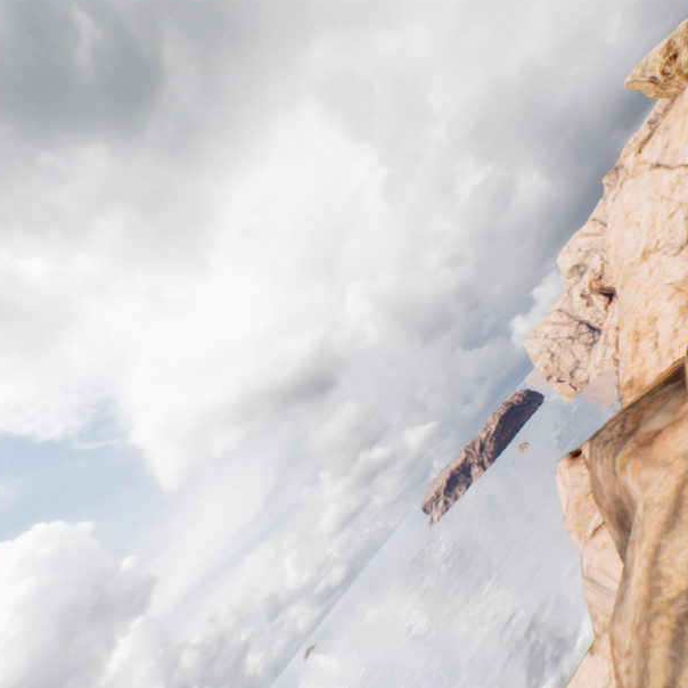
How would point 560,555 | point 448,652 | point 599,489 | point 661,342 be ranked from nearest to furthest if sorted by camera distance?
point 599,489
point 661,342
point 560,555
point 448,652

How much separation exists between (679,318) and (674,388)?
7.62 metres

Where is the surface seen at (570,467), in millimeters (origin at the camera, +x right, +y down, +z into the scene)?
(14946, 8174, 23549)

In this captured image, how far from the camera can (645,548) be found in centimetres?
616

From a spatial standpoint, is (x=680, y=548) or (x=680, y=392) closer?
(x=680, y=548)

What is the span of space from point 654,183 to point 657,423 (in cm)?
1293

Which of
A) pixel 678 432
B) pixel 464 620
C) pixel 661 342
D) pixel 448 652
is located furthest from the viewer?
pixel 464 620

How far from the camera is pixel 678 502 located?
5.99 meters

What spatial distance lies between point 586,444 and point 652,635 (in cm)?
628

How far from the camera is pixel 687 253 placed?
13.4 m

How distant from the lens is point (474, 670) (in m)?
58.9

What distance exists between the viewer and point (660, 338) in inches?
543

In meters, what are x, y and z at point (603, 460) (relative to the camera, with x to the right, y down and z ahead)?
(6.67, 3.01, 9.17)

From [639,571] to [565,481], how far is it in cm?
2408

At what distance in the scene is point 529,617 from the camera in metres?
56.2

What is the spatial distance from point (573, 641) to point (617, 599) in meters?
54.6

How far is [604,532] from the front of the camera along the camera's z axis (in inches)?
519

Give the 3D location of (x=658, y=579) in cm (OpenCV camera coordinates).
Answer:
(500, 373, 561)

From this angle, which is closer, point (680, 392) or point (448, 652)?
point (680, 392)

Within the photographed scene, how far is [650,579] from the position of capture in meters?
5.74

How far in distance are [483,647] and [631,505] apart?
7511cm

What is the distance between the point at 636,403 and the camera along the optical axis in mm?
9192

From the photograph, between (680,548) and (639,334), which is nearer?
(680,548)
